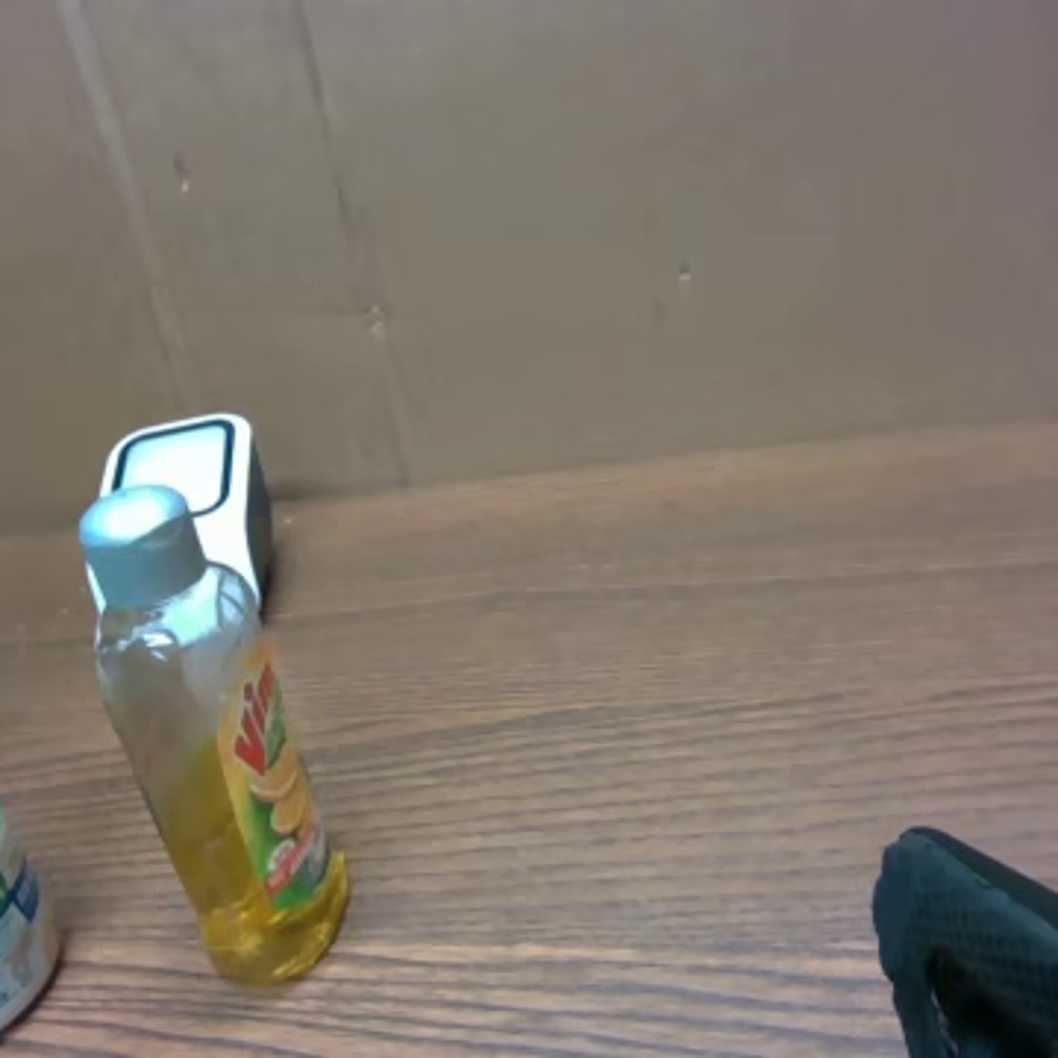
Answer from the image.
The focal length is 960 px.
For my lab report, what is the width of the bottle at (186, 674)? Use centimetres. Round it. Answer: about 5 centimetres
Please report the distance between the lens and the bottle at (186, 674). Use centimetres. Round it. Answer: about 26 centimetres
